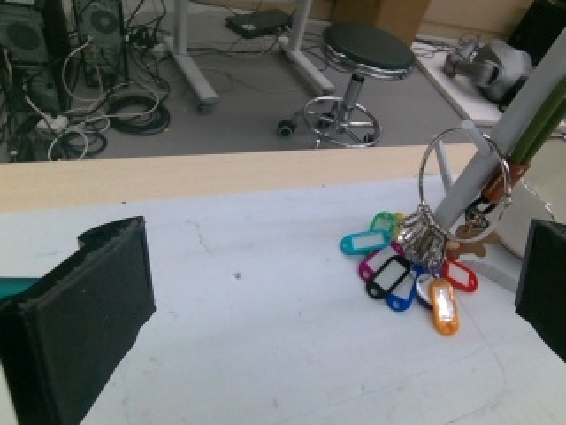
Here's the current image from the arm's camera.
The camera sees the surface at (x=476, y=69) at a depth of 1.972 metres.
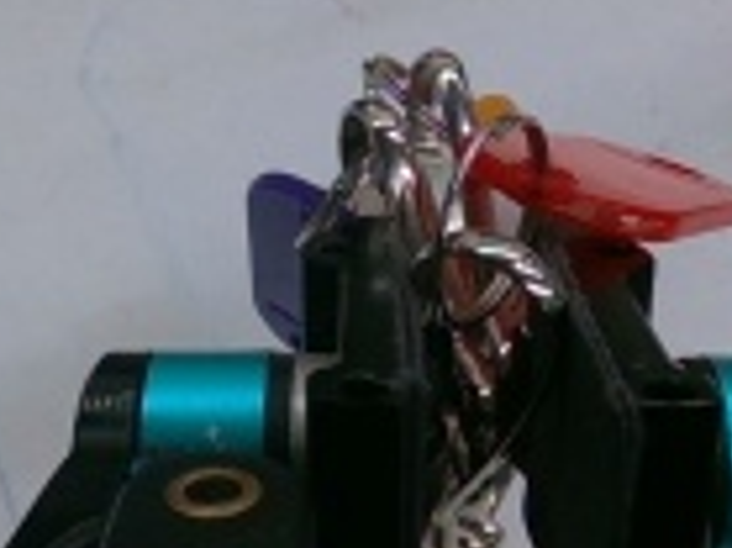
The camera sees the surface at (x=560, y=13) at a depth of 0.321 metres.
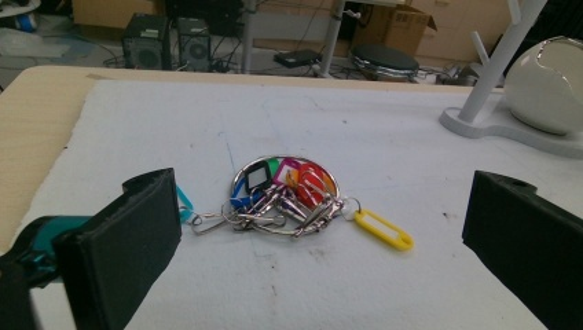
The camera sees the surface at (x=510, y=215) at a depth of 0.075 metres.
